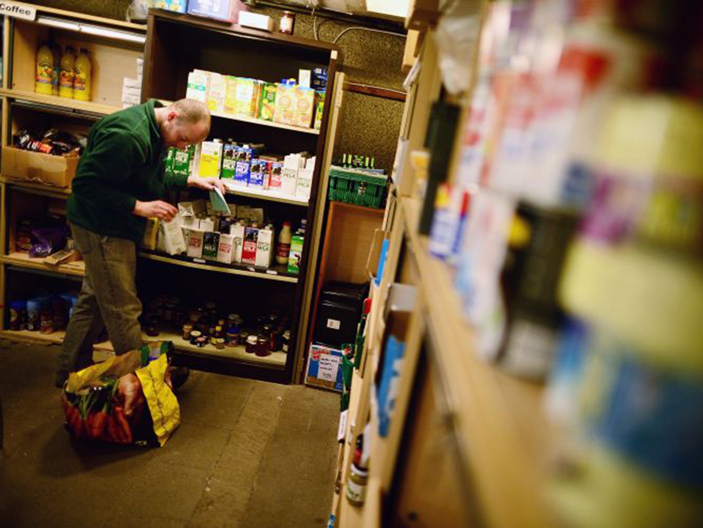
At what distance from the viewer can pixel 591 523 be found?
26 cm

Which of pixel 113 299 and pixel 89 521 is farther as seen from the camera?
pixel 113 299

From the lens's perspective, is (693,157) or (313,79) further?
(313,79)

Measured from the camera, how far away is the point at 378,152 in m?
3.71

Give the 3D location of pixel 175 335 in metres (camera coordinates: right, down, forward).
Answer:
(-1.31, 0.53, 3.52)

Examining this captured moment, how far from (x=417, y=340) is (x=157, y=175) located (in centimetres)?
257

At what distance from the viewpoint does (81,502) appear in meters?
2.18

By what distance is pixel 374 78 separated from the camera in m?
3.57

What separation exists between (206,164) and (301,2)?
1.33 meters

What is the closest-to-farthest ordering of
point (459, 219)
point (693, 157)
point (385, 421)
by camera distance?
point (693, 157), point (459, 219), point (385, 421)

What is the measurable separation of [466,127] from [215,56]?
10.3 feet

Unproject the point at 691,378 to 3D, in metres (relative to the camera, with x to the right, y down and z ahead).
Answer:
(0.18, 0.06, 0.25)

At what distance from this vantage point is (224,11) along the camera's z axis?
278cm

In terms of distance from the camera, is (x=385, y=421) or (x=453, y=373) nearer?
(x=453, y=373)

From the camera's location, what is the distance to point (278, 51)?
130 inches

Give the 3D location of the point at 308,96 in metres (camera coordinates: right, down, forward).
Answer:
(-0.28, -1.06, 3.00)

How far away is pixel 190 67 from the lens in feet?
11.1

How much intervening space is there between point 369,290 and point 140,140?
172 centimetres

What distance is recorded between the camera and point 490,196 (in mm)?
505

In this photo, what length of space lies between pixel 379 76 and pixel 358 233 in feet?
3.93

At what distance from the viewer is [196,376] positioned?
3.35m

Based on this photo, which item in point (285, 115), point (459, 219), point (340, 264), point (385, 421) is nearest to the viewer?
point (459, 219)

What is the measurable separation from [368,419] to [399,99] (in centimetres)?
281
